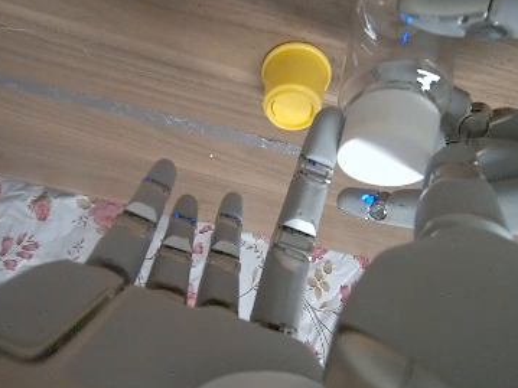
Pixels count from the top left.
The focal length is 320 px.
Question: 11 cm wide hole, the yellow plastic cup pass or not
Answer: Yes

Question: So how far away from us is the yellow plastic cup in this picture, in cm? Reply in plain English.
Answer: The yellow plastic cup sits 23.2 cm from the camera.

